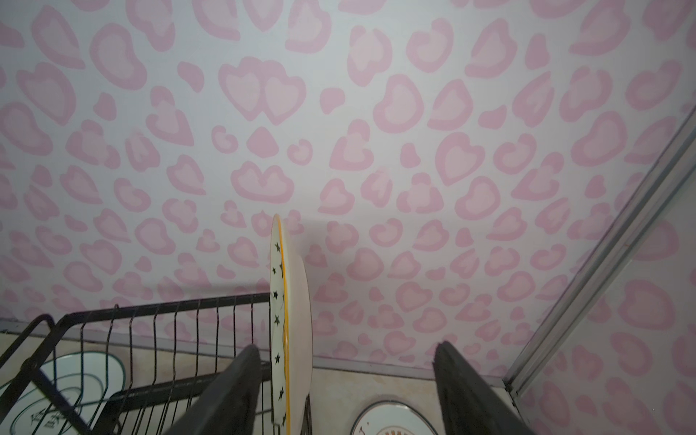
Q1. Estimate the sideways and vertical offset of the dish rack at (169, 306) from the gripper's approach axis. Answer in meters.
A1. Shift 0.229m left and 0.153m down.

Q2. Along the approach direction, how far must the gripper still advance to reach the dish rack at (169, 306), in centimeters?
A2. The dish rack at (169, 306): 17.8cm.

